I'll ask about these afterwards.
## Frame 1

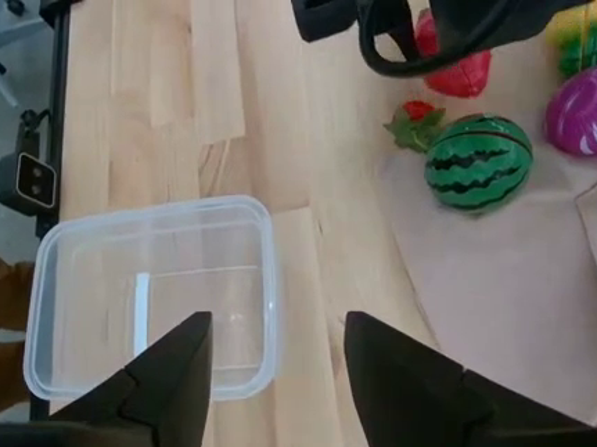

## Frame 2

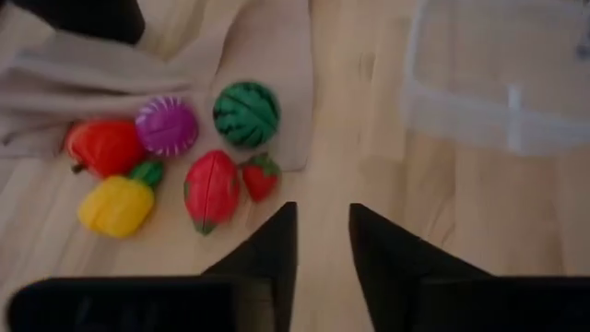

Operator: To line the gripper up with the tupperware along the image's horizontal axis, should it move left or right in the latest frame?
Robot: Right.
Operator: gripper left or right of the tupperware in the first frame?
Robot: Right.
